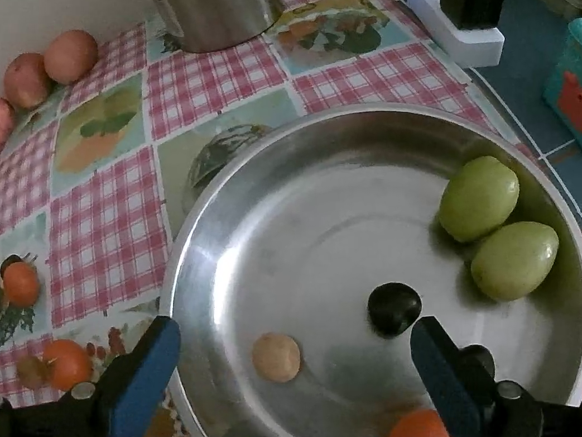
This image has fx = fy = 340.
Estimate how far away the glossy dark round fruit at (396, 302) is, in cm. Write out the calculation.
Real span ≈ 2.8 cm
Opposite edges: (372, 327), (412, 287)
Apparent span = √((412 - 372)² + (327 - 287)²) = 57 px
Distance from the camera = focal length × real span / apparent span = 340 × 2.8 / 57 = 16.7 cm
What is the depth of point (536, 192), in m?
0.158
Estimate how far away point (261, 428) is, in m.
0.160
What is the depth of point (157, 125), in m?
0.268
